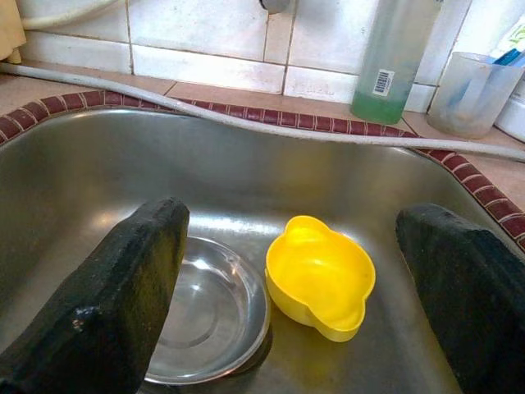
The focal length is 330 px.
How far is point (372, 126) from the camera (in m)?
0.373
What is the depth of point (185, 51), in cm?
39.9
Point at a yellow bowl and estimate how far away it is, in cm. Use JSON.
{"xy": [320, 275], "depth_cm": 34.4}
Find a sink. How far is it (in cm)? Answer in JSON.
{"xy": [99, 164], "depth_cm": 34.4}
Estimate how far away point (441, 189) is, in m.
0.324
